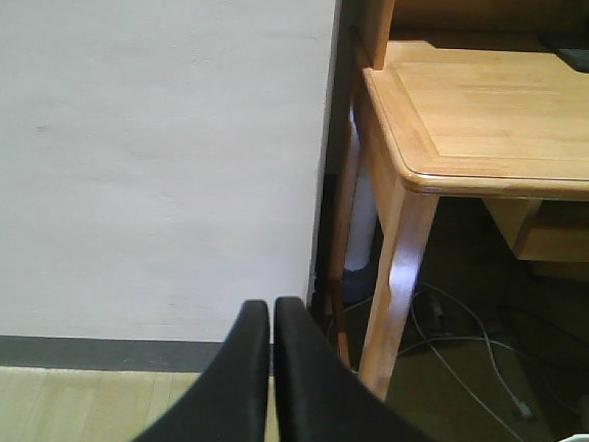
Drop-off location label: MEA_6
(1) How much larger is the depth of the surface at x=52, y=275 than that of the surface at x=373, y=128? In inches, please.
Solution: 12.5
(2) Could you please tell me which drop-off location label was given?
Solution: The drop-off location label given is MEA_6.
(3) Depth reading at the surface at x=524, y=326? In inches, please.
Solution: 55.8
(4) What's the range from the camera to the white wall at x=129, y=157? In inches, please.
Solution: 33.8
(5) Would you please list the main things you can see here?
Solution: A wooden desk, a pale wall, cables, the floor and a dark gripper.
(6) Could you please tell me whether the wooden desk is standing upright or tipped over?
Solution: The wooden desk is standing upright.
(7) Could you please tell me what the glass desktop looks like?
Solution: The desktop is actually wooden rather than glass, with a light brown, smooth surface.
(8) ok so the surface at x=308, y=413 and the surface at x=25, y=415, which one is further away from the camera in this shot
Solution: surface at x=25, y=415
